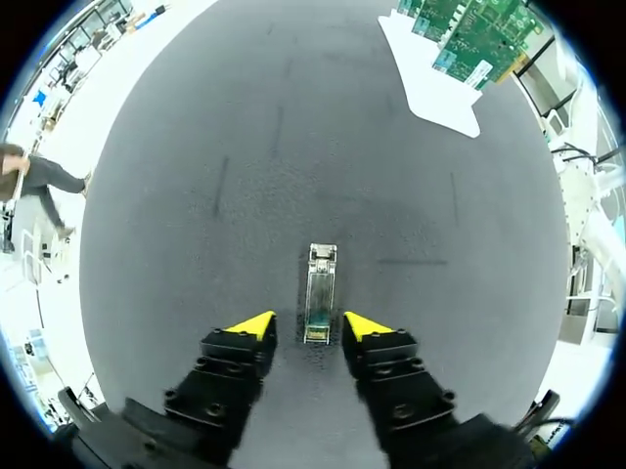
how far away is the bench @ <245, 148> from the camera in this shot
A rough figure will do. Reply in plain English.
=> Measured from the camera, the bench @ <245, 148> is 12 centimetres away.
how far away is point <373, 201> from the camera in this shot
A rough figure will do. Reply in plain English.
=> Measured from the camera, point <373, 201> is 12 centimetres away.
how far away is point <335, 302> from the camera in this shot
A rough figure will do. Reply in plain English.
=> Measured from the camera, point <335, 302> is 11 centimetres away.
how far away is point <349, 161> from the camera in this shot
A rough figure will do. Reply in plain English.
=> Measured from the camera, point <349, 161> is 12 centimetres away.
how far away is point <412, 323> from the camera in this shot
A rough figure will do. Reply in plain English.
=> Measured from the camera, point <412, 323> is 11 centimetres away.
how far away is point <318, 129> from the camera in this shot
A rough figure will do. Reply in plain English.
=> Measured from the camera, point <318, 129> is 13 centimetres away.
